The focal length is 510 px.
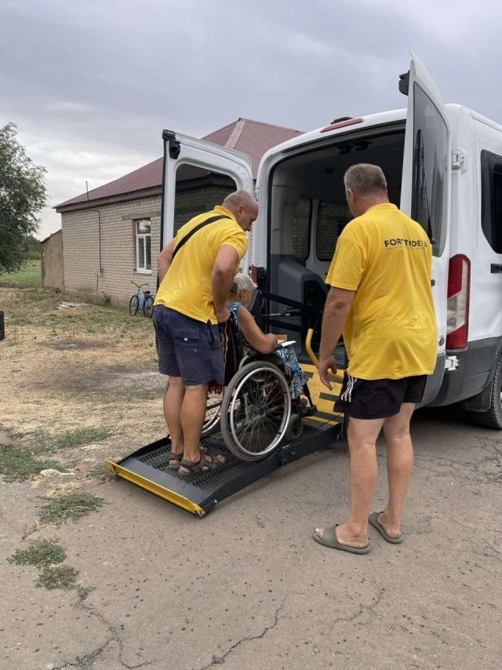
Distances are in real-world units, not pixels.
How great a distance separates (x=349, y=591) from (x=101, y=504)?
1613 mm

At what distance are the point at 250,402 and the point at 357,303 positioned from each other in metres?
1.28

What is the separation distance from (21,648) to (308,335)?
277 centimetres

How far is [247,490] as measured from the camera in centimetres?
342

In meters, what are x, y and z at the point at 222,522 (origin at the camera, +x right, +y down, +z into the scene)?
(-0.17, 1.10, 3.01)

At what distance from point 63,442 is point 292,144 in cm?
319

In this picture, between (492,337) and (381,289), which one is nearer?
(381,289)

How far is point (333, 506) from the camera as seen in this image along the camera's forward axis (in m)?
3.25

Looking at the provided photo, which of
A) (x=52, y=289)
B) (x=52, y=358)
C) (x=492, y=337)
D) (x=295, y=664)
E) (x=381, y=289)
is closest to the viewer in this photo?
(x=295, y=664)

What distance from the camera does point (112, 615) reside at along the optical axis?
225cm

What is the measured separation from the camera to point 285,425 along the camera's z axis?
367 centimetres

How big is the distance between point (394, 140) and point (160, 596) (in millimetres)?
3686

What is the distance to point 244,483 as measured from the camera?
10.5 ft

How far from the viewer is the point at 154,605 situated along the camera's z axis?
2316 millimetres

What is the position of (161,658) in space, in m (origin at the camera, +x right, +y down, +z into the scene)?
(-0.35, 1.27, 2.02)

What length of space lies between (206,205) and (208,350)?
1.16 m

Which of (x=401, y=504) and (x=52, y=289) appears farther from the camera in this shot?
(x=52, y=289)

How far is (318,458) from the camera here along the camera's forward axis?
400 cm

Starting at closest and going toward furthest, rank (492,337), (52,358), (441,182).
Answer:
(441,182)
(492,337)
(52,358)

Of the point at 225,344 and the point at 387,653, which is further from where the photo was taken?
the point at 225,344

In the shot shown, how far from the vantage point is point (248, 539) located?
2848 mm

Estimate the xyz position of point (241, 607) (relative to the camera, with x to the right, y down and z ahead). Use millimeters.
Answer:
(-41, 1225, 2311)

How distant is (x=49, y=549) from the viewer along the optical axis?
2.71 metres
